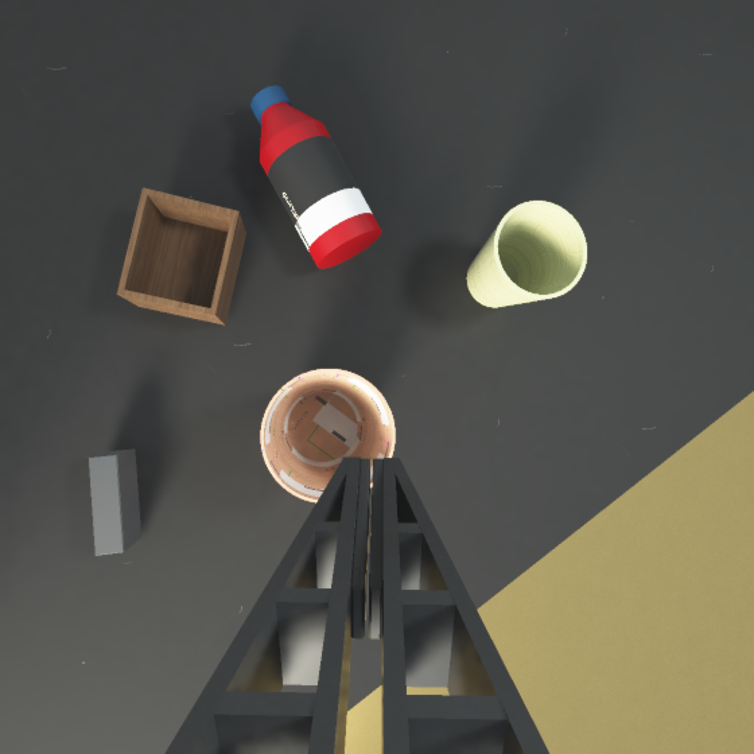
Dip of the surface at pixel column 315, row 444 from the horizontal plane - 0 deg
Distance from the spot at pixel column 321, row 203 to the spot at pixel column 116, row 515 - 10.8 inches
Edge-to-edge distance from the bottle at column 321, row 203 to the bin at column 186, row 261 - 1.4 inches
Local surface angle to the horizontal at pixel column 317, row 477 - 83 deg
